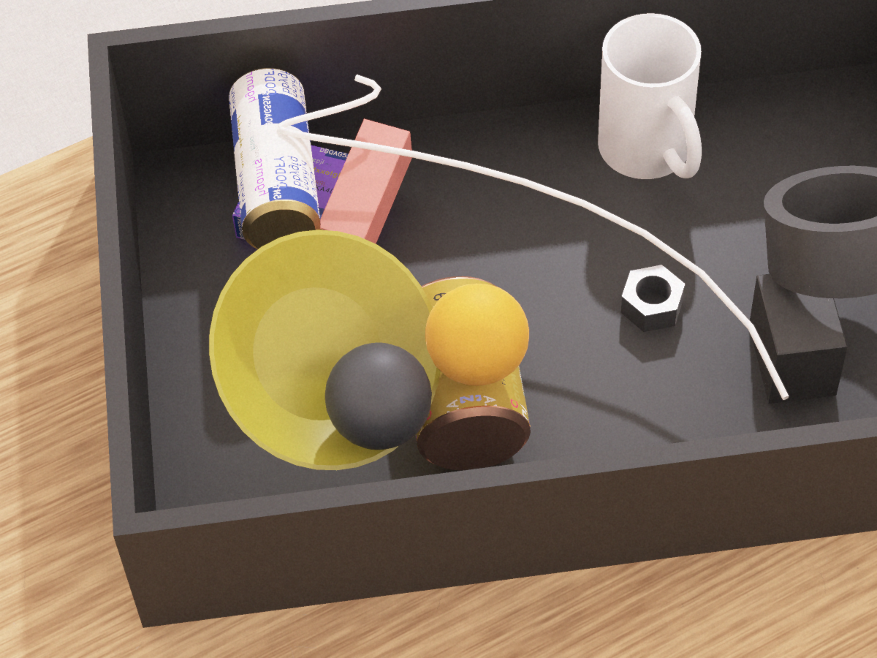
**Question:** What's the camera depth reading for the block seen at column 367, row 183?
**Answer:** 1.46 m

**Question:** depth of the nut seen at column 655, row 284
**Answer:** 1.48 m

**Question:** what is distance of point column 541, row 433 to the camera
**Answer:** 1.42 m

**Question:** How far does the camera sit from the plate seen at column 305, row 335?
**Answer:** 1.36 m

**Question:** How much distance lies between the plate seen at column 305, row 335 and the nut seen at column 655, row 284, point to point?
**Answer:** 0.26 m

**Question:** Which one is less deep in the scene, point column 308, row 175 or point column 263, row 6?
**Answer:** Point column 308, row 175

